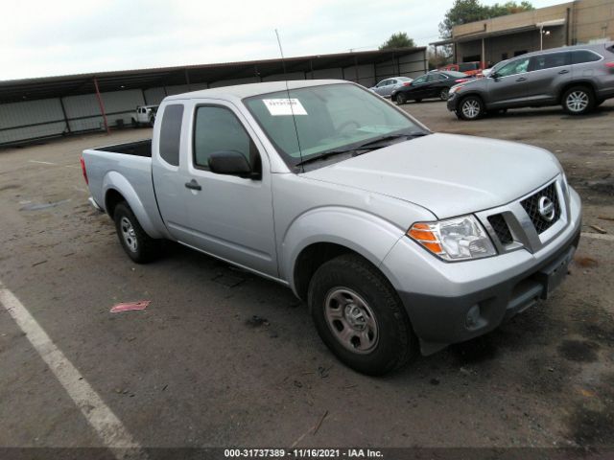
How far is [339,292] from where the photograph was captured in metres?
2.83

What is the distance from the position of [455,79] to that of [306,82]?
71.0 ft

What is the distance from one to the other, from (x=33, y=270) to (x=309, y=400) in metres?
4.37

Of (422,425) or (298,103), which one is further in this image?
(298,103)

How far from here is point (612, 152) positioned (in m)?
7.73

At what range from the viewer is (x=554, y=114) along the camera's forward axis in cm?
1295

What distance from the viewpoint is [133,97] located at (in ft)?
135

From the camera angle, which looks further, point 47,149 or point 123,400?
point 47,149

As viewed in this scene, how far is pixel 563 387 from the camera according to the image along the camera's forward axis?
8.65 feet

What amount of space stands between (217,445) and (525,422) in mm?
1630

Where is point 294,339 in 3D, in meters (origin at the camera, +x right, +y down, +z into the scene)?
(-0.10, 0.81, 3.44)

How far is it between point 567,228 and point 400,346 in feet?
4.21

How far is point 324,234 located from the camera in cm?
278

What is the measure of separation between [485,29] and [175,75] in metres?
34.1

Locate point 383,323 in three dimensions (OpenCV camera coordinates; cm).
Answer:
(43, 52, 260)

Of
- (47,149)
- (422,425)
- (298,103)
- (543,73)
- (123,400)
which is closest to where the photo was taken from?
(422,425)

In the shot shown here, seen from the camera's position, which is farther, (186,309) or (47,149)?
(47,149)

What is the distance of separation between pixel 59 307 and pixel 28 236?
3376 mm

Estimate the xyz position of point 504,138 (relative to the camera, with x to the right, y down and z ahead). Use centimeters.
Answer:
(433, -201, 1025)

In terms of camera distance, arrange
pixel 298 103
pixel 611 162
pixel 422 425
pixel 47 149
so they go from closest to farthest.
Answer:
pixel 422 425, pixel 298 103, pixel 611 162, pixel 47 149

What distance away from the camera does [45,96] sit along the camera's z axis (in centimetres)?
3612

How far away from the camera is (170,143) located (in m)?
4.18

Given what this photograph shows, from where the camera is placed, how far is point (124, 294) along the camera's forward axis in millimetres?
4605
